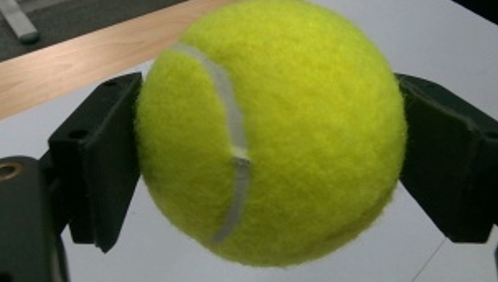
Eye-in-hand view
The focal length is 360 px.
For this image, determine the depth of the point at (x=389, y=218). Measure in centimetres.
29 cm.
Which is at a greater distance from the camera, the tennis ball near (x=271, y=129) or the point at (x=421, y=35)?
The point at (x=421, y=35).
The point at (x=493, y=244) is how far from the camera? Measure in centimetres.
29 cm.
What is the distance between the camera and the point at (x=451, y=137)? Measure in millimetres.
78 mm.
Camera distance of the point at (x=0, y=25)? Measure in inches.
55 in.
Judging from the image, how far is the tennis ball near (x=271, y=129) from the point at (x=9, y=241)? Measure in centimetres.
4 cm.
